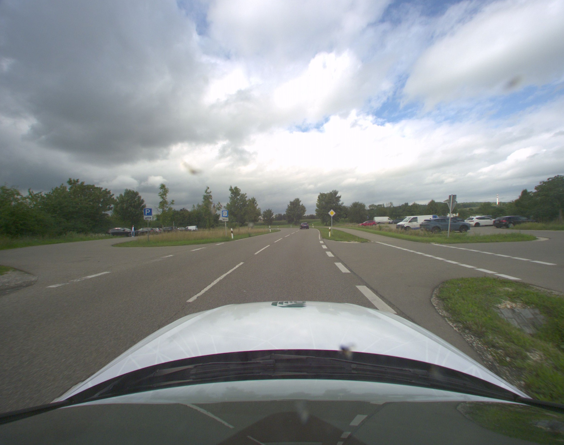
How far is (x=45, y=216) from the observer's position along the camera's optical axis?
2632 centimetres

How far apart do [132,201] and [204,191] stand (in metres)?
35.7

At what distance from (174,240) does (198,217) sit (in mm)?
60280

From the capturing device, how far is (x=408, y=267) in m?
6.75

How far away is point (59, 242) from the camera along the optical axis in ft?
71.9

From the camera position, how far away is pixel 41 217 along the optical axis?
80.6 ft

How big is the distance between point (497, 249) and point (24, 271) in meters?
19.0

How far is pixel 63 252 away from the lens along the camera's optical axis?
12906mm

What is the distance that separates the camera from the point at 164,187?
71.4 feet

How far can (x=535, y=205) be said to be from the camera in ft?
82.8

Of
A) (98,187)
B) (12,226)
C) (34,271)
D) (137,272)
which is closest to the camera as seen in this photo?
(137,272)

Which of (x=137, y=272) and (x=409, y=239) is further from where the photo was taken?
(x=409, y=239)

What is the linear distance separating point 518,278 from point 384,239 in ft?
39.4

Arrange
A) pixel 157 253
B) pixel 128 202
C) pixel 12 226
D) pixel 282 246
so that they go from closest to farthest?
1. pixel 157 253
2. pixel 282 246
3. pixel 12 226
4. pixel 128 202

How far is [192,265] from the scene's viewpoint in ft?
24.6

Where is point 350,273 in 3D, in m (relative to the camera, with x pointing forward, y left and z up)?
(6.20, -2.02, -1.49)

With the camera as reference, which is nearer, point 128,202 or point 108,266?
point 108,266

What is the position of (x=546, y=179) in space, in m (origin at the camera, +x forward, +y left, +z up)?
(21.15, -27.29, 4.41)

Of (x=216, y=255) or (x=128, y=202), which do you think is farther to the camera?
(x=128, y=202)

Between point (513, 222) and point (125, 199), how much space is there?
70.0m

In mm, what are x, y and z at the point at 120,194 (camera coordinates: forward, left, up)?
(51609, 38768, 6668)

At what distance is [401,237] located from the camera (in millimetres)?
17785

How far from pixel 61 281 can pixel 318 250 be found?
952cm
